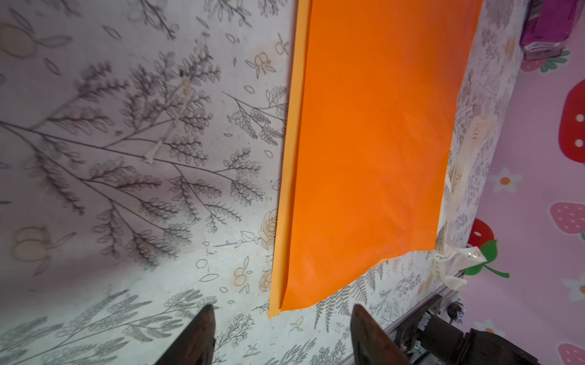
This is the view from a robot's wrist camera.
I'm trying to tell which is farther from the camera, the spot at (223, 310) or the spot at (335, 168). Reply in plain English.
The spot at (335, 168) is the farther one.
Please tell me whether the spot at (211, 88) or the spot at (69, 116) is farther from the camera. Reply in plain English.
I think the spot at (211, 88).
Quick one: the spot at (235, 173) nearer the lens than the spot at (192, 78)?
no
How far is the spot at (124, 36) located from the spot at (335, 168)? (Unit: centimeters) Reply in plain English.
Approximately 15 centimetres.
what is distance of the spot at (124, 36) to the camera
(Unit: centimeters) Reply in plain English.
Estimated at 9 centimetres.
